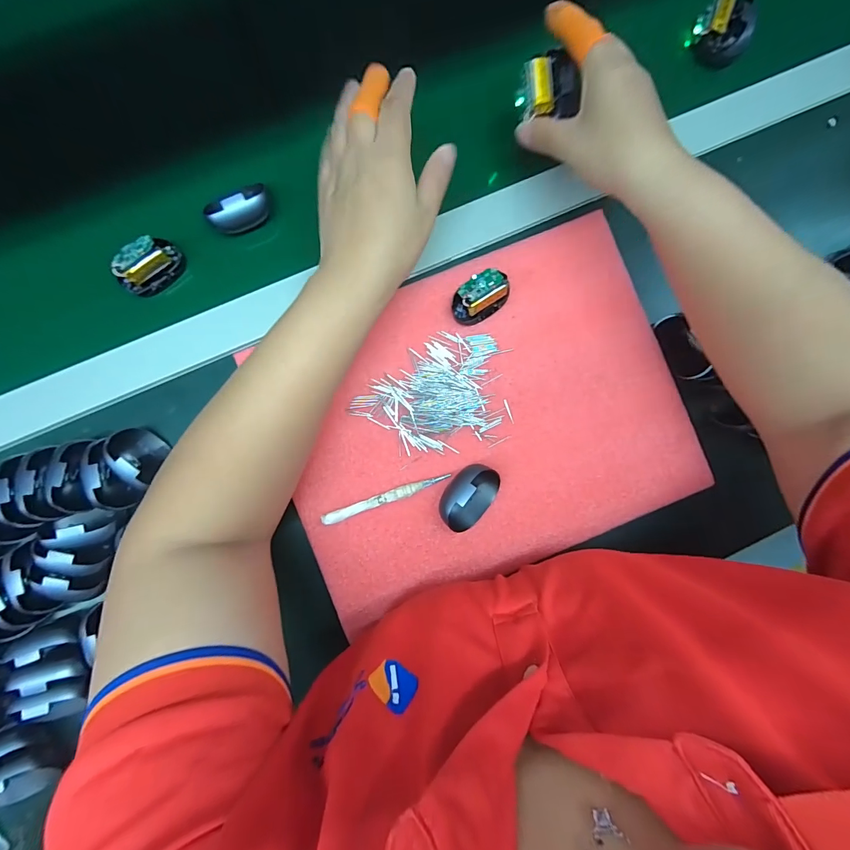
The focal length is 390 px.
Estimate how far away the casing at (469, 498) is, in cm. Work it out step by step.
Edge pixels: (491, 468), (445, 525)
Actual span parallel to the image plane ≈ 6.0 cm
Span in the image = √((491 − 445)² + (525 − 468)²) = 73 px
Depth = focal length × actual span / span in the image = 390 × 6.0 / 73 = 32.1 cm
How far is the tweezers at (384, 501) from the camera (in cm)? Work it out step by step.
Edge pixels: (321, 522), (450, 474)
Actual span parallel to the image plane ≈ 11.6 cm
Span in the image = √((450 − 321)² + (522 − 474)²) = 138 px
Depth = focal length × actual span / span in the image = 390 × 11.6 / 138 = 32.8 cm
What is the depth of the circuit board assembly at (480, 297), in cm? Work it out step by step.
Edge pixels: (455, 319), (506, 275)
Actual span parallel to the image plane ≈ 5.7 cm
Span in the image = √((506 − 455)² + (319 − 275)²) = 67 px
Depth = focal length × actual span / span in the image = 390 × 5.7 / 67 = 33.2 cm
